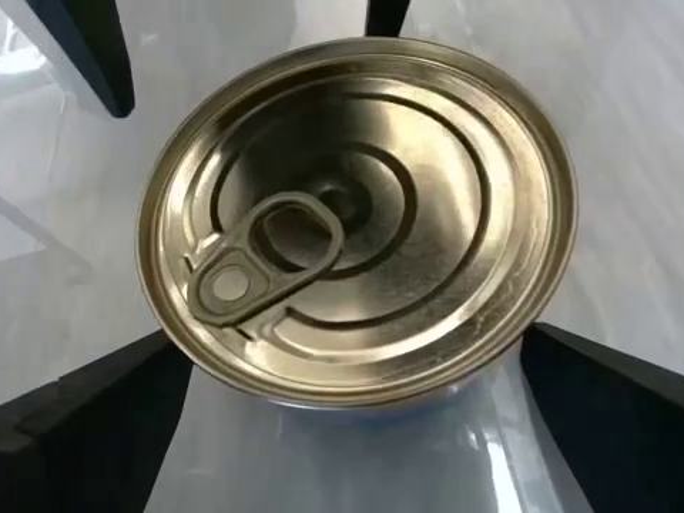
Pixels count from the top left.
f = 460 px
Please tell me whether point (x=175, y=412) or point (x=81, y=318) is farther from the camera.
=> point (x=81, y=318)
Find the depth of point (x=74, y=432).
=> approx. 62 millimetres
Which has the larger depth value, point (x=359, y=376) or point (x=607, y=268)?
=> point (x=607, y=268)
What depth does the camera see point (x=227, y=220) at?
=> approx. 93 millimetres
What depth does the camera see point (x=264, y=22) at?
=> approx. 192 millimetres
What is the Euclidean distance between point (x=175, y=412) and point (x=264, y=22)?
=> approx. 163 millimetres
